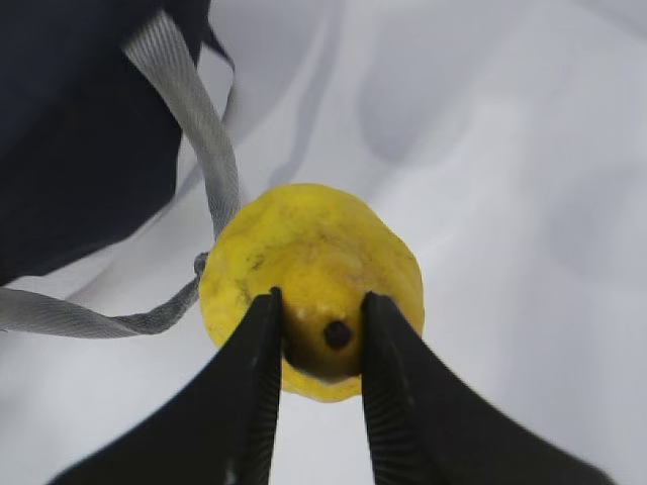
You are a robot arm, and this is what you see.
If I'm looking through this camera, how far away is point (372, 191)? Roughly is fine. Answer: It's about 36 centimetres away.
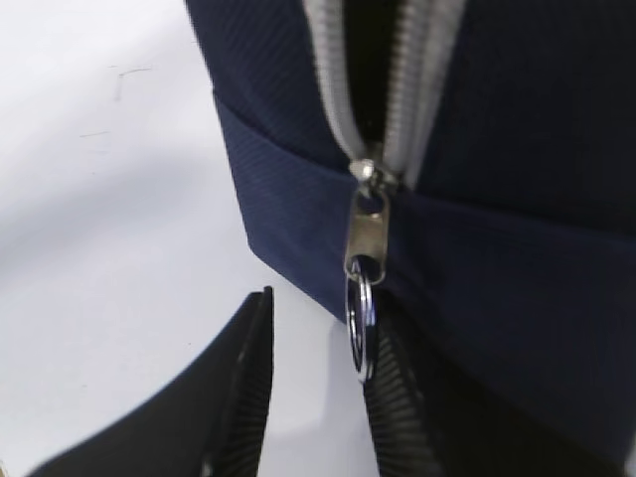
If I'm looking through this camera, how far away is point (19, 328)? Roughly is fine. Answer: It's about 20 centimetres away.
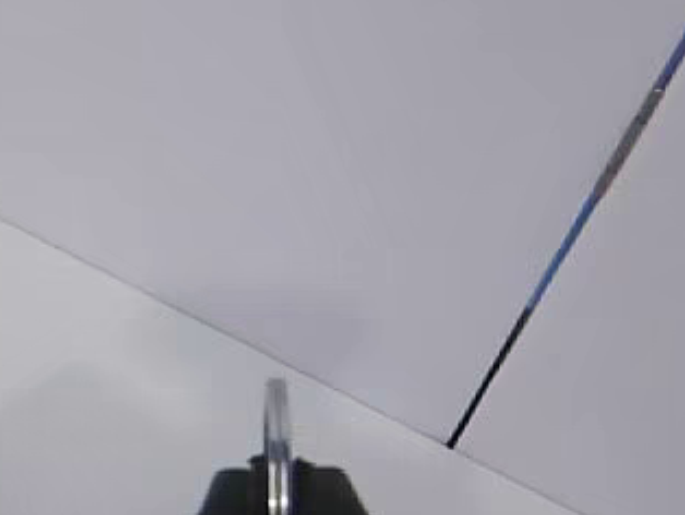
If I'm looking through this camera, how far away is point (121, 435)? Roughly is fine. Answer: It's about 45 centimetres away.
